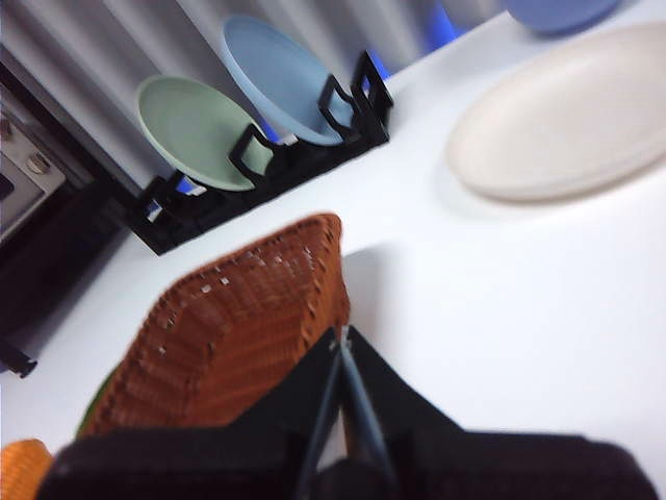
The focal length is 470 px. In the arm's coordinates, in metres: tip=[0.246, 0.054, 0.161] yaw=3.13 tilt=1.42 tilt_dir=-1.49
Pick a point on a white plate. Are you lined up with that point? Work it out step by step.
White plate: pixel (562, 116)
Spot straight below the gripper: below the picture
Gap right in the picture ~ 0.153 m
Gap up in the picture ~ 0.299 m
Picture right, in the arm's axes = (cos(yaw), sin(yaw)) = (cos(3.13), sin(3.13)) = (-1.000, 0.012)
Picture up, in the arm's axes = (-sin(yaw), cos(yaw)) = (-0.012, -1.000)
Move = gap right * picture right + gap up * picture up = 0.153 * (-1.000, 0.012) + 0.299 * (-0.012, -1.000) = (-0.157, -0.297) m
Goal = tip + move = (0.246, 0.054) + (-0.157, -0.297) = (0.089, -0.243) m
Length of the move = sqrt((-0.157)**2 + (-0.297)**2) = 0.336 m
Lined up (within 0.02 m)? 0.336 >= 0.02, so no
